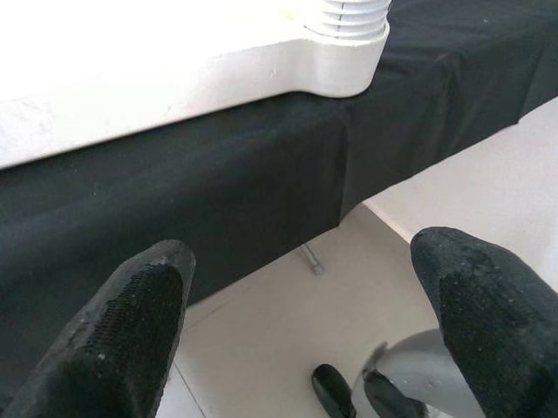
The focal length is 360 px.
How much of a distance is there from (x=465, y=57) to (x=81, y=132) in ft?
1.036

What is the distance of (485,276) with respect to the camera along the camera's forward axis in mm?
71

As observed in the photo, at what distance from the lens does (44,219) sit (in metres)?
0.187

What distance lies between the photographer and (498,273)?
70mm

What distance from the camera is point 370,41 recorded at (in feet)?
0.781

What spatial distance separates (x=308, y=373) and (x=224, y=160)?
78.7 cm

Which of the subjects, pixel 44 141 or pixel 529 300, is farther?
pixel 44 141

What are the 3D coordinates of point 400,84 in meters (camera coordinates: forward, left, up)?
(0.279, -0.094, 0.099)

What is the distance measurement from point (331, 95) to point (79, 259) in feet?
0.627

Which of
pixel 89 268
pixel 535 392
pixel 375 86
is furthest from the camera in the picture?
pixel 375 86

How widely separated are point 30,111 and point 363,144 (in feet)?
0.720

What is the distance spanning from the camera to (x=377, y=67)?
0.284m

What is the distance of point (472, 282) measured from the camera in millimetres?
73

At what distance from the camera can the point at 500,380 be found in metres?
0.065

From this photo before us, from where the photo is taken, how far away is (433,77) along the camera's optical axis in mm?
298

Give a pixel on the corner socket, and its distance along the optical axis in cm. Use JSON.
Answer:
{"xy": [346, 34], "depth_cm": 23.8}

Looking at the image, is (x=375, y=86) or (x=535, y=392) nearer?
(x=535, y=392)

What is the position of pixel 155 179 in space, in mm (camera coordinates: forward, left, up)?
(206, 73, 17)
